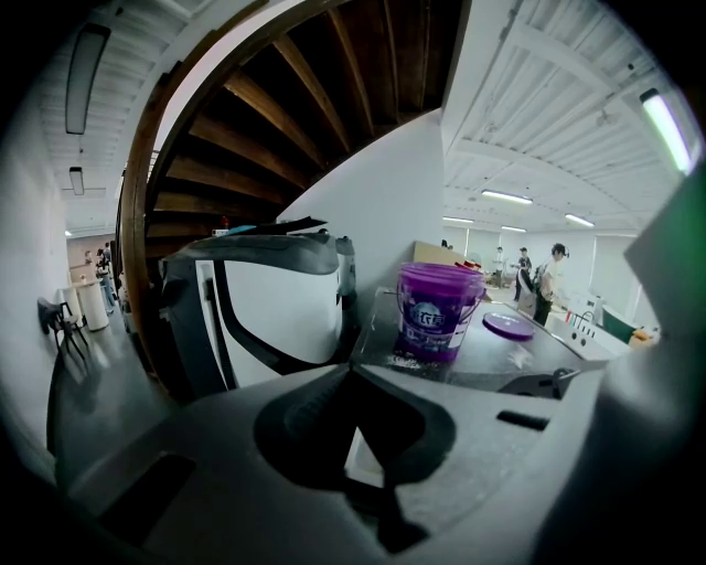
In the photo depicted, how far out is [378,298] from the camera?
635 millimetres

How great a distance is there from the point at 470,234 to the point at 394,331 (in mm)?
5998

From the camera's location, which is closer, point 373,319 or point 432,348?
point 432,348

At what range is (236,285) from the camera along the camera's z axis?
1.250 ft

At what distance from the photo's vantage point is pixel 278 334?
42.1 centimetres

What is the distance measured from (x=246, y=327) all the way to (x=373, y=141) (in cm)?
173.8

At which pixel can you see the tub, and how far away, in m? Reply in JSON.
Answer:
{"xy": [438, 311], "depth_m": 0.252}

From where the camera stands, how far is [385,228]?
1.51 meters

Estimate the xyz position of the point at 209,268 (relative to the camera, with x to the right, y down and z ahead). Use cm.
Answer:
(-38.0, -3.8, 36.8)

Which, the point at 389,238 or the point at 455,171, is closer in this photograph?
the point at 389,238

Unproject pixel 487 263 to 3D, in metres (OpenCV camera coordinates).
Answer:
(4.649, -0.674, 4.714)

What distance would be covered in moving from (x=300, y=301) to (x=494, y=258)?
6.62 meters

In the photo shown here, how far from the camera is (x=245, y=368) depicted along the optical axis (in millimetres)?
419

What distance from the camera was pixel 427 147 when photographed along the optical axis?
1.23 m

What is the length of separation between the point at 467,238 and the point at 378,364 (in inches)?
243.69

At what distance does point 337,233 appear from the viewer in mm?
1592

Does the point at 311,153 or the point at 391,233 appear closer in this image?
the point at 311,153

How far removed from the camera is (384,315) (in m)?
0.48
